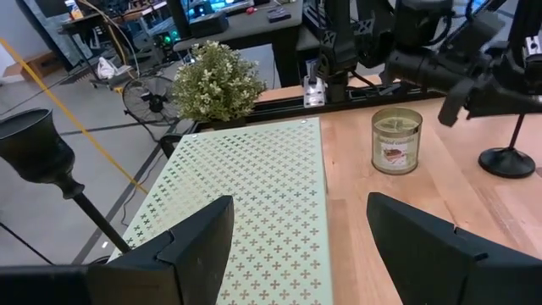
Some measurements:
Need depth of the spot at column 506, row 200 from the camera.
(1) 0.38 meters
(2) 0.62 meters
(1) 0.38 meters
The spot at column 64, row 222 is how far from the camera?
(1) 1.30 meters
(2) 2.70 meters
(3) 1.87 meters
(3) 1.87 meters
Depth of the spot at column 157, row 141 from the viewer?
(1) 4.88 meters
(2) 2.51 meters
(2) 2.51 meters
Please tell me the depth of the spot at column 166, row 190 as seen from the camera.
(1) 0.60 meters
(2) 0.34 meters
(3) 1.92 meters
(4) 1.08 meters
(2) 0.34 meters
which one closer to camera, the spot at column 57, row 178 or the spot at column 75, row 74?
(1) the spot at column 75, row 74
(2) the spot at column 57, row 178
(2) the spot at column 57, row 178
